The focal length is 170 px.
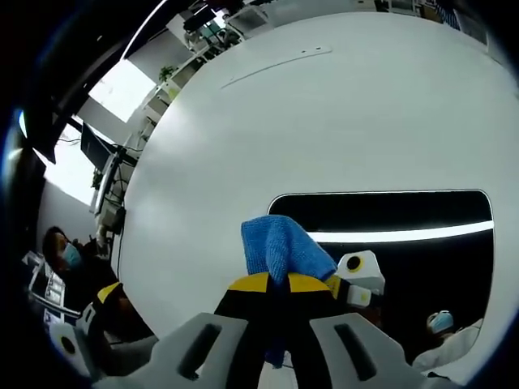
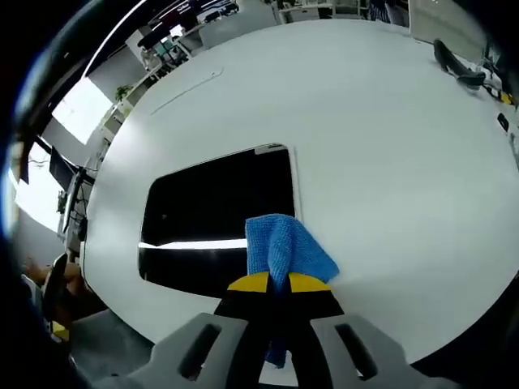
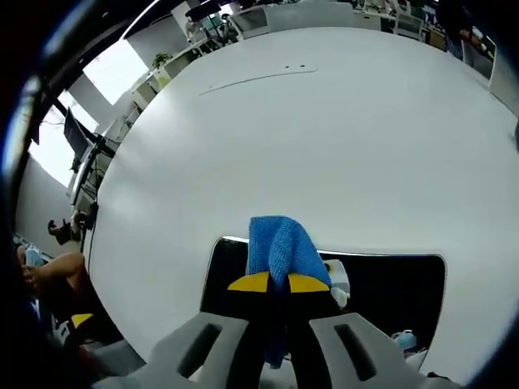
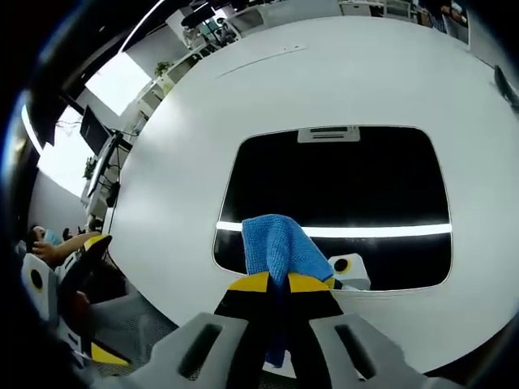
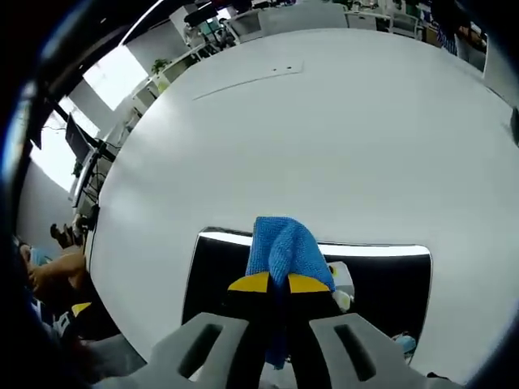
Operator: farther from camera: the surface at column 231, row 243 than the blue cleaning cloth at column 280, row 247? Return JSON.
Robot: {"answer": true}
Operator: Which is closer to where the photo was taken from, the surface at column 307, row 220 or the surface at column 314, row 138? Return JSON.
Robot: {"answer": "surface at column 307, row 220"}
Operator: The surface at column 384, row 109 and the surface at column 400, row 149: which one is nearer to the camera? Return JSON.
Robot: {"answer": "surface at column 400, row 149"}
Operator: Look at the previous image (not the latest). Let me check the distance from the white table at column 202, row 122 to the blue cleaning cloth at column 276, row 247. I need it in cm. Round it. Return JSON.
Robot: {"answer_cm": 29}
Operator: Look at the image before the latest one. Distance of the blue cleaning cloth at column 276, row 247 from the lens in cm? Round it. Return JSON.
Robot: {"answer_cm": 11}
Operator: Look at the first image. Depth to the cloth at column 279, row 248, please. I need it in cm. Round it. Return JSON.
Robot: {"answer_cm": 10}
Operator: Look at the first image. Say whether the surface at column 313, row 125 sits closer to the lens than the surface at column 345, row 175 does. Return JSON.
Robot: {"answer": false}
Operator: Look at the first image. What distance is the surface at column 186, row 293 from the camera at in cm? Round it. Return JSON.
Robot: {"answer_cm": 18}
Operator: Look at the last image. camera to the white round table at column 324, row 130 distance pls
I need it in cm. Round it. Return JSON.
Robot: {"answer_cm": 18}
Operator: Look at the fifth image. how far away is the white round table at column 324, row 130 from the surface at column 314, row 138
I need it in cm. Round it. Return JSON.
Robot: {"answer_cm": 2}
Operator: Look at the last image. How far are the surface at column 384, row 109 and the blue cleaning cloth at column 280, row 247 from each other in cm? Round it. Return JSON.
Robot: {"answer_cm": 23}
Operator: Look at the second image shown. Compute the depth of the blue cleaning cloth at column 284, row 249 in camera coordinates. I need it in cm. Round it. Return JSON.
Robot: {"answer_cm": 10}
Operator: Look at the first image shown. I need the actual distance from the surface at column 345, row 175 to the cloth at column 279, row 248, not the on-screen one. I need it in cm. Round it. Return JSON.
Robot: {"answer_cm": 9}
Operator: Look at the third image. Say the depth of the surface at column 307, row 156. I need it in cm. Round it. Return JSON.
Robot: {"answer_cm": 18}
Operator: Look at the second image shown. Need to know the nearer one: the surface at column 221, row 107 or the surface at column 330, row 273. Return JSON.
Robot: {"answer": "surface at column 330, row 273"}
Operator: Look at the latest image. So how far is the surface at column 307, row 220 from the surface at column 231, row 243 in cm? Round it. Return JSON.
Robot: {"answer_cm": 7}
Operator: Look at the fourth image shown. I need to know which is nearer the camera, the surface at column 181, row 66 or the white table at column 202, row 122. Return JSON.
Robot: {"answer": "white table at column 202, row 122"}
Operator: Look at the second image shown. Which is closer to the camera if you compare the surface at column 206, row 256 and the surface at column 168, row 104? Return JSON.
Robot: {"answer": "surface at column 206, row 256"}
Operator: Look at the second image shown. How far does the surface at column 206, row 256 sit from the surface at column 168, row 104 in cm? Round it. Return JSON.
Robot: {"answer_cm": 44}
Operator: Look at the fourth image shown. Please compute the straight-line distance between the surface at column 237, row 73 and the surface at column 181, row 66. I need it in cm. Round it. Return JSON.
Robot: {"answer_cm": 382}
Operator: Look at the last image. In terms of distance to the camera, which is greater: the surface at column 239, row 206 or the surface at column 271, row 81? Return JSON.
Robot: {"answer": "surface at column 271, row 81"}
